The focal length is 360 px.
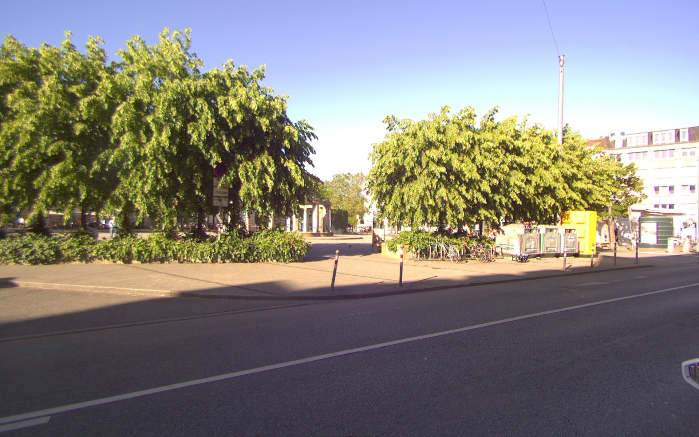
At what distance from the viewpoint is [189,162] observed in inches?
498

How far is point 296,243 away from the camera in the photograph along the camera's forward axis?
14.2 m

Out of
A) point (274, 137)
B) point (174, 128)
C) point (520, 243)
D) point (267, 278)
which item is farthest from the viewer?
point (520, 243)

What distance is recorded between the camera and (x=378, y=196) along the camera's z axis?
1711 cm

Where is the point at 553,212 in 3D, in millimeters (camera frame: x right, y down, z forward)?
(11408, -472, 20300)

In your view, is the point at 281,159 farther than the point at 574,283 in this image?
Yes

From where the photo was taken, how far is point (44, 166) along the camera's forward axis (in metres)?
11.6

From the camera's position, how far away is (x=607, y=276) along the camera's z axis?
38.3ft

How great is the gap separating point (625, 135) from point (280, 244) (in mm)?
79769

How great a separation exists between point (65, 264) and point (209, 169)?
17.4ft

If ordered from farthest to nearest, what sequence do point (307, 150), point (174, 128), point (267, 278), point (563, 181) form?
point (563, 181) → point (307, 150) → point (174, 128) → point (267, 278)

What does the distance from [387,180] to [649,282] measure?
34.0ft

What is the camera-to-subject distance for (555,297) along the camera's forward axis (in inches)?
310

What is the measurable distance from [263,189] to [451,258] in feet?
27.6

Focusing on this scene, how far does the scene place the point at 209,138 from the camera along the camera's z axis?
41.7ft

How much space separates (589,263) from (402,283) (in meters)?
10.4

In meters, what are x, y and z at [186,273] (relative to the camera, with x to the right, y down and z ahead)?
(-4.80, 1.46, 10.37)

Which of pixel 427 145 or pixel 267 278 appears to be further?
pixel 427 145

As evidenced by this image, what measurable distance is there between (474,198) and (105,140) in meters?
15.3

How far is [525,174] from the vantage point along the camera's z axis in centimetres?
1819

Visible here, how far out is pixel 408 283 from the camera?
9.62 m

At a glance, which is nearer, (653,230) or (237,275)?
(237,275)

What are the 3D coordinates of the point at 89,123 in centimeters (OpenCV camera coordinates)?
(-951, -340, 1299)
